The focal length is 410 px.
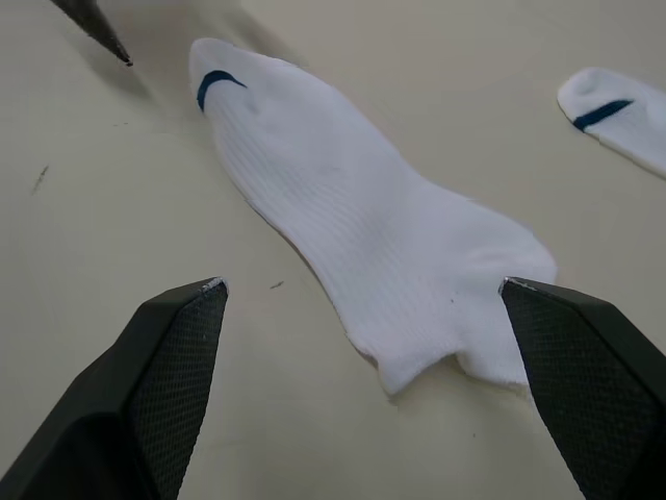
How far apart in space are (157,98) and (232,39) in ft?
0.25

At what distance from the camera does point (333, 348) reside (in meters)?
0.15

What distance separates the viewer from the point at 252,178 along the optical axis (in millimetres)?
195

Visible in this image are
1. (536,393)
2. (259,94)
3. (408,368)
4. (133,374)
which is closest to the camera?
(133,374)

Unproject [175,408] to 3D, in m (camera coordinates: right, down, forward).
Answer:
(-0.027, 0.028, 0.070)

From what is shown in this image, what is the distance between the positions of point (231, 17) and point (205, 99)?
0.342 ft

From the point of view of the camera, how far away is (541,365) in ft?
0.28

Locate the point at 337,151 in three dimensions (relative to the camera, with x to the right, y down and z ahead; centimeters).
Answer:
(0.2, -4.6, 19.6)

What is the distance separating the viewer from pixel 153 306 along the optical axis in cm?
7.5

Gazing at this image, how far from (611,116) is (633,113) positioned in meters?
0.02

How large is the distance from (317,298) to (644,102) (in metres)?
0.25

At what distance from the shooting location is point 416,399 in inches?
5.74

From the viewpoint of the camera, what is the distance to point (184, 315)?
0.250 ft

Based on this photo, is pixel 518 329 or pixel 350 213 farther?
pixel 350 213

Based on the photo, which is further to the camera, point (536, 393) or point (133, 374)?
point (536, 393)

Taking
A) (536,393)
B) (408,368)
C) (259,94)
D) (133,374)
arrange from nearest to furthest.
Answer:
(133,374)
(536,393)
(408,368)
(259,94)

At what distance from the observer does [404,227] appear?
0.594 feet

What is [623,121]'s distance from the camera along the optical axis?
0.25 m

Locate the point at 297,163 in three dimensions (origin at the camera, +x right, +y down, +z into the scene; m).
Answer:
(-0.018, -0.040, 0.195)

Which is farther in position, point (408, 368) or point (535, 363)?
point (408, 368)

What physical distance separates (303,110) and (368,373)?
0.13 m

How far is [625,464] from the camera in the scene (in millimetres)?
61

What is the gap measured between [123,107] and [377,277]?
165 mm
